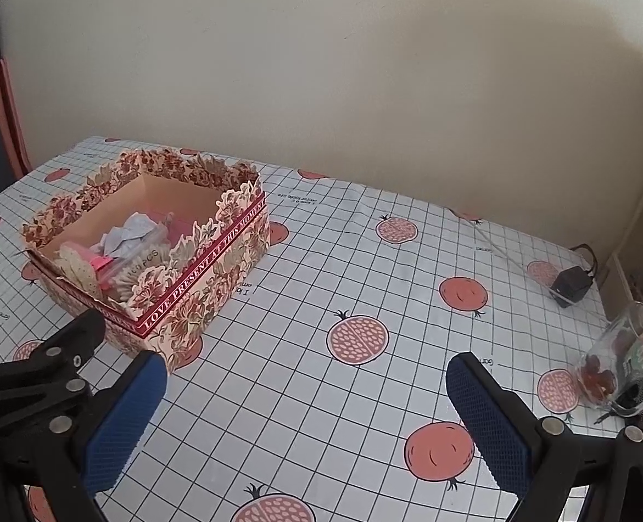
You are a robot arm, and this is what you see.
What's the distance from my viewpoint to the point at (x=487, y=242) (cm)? 50.0
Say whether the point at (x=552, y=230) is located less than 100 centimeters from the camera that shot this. yes
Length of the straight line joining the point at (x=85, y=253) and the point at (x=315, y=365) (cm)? 28.1
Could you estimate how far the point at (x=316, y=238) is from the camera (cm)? 48.0
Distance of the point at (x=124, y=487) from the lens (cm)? 20.8
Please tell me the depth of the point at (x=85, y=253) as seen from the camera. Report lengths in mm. 311
